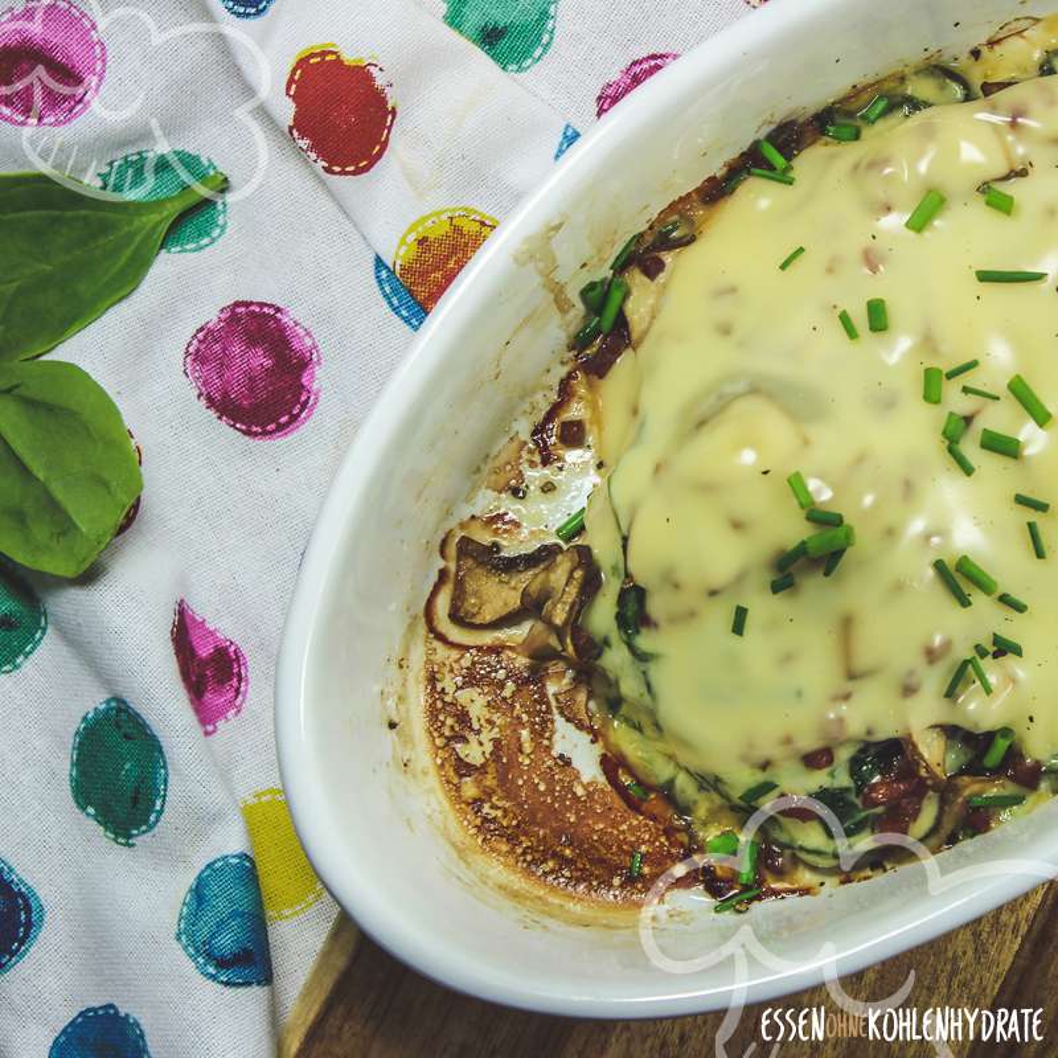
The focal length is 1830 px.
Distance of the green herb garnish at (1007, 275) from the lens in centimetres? 32.3
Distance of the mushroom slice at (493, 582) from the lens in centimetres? 36.4
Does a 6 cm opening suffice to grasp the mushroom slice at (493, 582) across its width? yep
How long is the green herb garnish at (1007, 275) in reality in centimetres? 1.3
